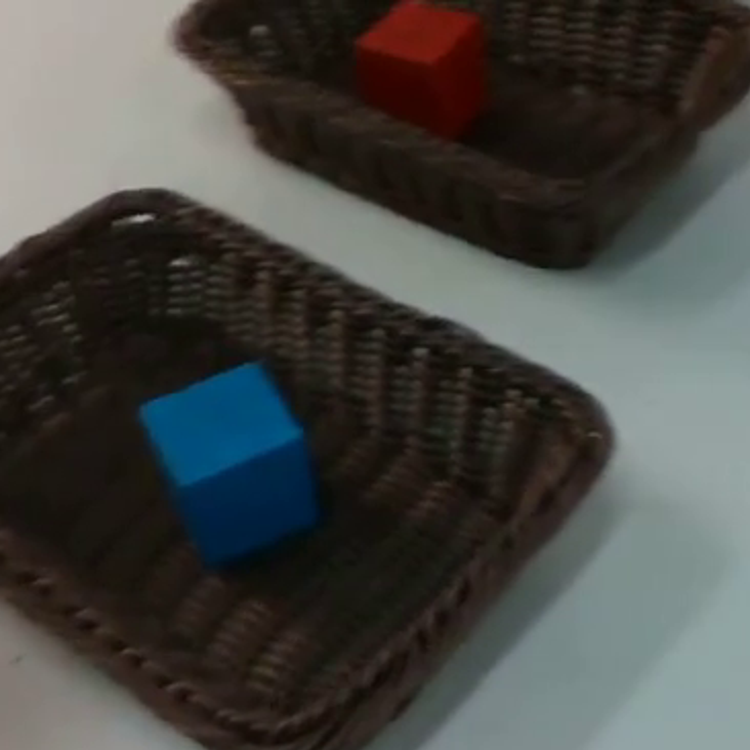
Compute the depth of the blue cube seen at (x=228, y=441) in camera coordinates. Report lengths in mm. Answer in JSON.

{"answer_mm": 468}

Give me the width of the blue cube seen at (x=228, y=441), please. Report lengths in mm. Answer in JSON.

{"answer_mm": 52}

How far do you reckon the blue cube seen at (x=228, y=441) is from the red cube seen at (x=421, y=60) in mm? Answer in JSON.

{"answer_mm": 272}

